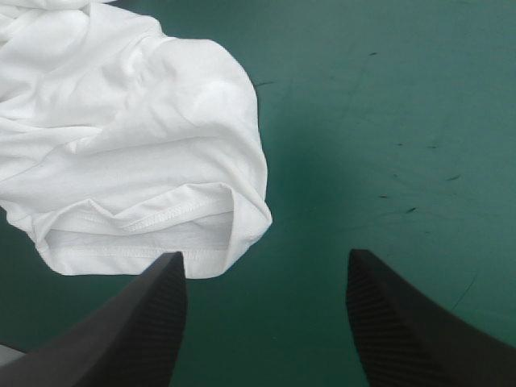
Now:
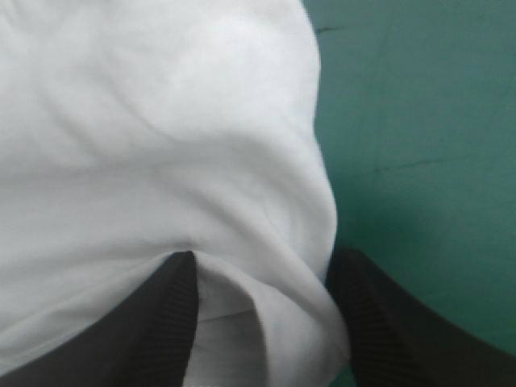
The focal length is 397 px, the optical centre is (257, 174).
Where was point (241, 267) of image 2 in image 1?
[228, 193]
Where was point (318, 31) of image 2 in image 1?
[258, 96]
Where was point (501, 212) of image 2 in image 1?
[341, 171]
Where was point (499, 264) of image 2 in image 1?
[343, 195]
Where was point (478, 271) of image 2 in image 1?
[334, 199]
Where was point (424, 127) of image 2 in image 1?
[303, 134]
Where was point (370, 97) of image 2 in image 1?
[280, 121]
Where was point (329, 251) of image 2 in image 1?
[265, 186]
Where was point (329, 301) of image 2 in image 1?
[264, 206]
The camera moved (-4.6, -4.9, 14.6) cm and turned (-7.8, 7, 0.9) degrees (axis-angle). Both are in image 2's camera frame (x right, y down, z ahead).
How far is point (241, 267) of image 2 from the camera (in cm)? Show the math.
In image 1: (228, 193)
Lens distortion: small
Corrected for the turn = (228, 193) rotated by (7.8, -7, -0.9) degrees = (178, 139)
Shift in y = 139 - 267 = -128 px
Pixels from centre = 139 - 174 = -35 px
Depth = (focal length × move down - pixels from centre × move ahead) / shift = (397 × (-4.9) - (-35) × 14.6) / (-128) = (-1945.3 - (-511)) / (-128) = -1434.3 / (-128) = 11.2 cm
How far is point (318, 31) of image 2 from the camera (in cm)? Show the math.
In image 1: (258, 96)
Lens distortion: small
Corrected for the turn = (258, 96) rotated by (7.8, -7, -0.9) degrees = (207, 37)
Shift in x = 207 - 318 = -111 px
Pixels from centre = 207 - 257 = -50 px
Depth = (focal length × move right - pixels from centre × move ahead) / shift = (397 × (-4.6) - (-50) × 14.6) / (-111) = (-1826.2 - (-730)) / (-111) = -1096.2 / (-111) = 9.9 cm
